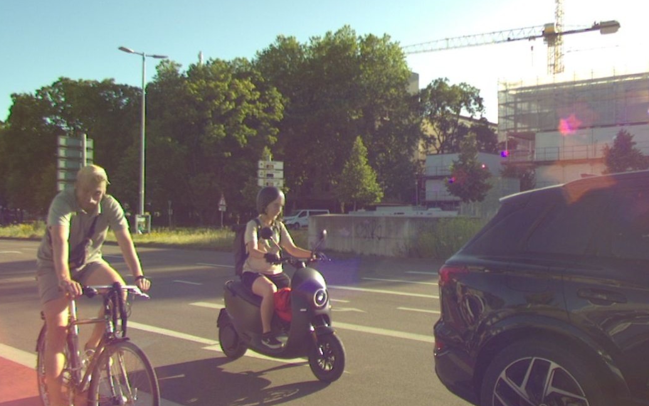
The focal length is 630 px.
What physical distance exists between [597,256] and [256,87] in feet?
231

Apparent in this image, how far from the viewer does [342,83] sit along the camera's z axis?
260 ft

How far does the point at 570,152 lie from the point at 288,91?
33868 millimetres

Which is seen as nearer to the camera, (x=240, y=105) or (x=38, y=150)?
(x=240, y=105)

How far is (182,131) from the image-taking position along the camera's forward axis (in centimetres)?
6571

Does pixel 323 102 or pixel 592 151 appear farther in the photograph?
pixel 323 102

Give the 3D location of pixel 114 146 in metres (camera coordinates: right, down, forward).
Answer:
(-25.89, -6.81, 80.46)

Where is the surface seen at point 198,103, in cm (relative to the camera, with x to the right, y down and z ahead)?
(-1200, -929, 6140)

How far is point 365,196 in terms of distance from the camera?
133 ft

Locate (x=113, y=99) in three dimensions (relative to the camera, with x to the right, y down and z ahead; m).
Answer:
(-25.56, -12.23, 79.06)

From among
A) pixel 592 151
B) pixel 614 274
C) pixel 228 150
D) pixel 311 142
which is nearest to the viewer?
pixel 614 274

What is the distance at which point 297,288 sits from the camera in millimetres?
5937

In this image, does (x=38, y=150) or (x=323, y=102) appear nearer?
(x=323, y=102)

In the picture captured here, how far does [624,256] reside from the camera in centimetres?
304

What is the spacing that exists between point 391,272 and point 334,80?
66.5 meters

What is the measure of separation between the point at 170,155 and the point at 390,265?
164 ft

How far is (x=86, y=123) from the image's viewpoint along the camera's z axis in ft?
272

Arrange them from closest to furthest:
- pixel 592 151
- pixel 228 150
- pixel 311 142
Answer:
pixel 592 151 → pixel 228 150 → pixel 311 142

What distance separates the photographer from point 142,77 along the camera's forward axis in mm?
29890

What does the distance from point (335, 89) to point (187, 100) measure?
20556 millimetres

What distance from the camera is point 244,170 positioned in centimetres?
6421

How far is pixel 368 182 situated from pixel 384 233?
23.8m

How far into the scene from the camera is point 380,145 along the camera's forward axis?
3126 inches
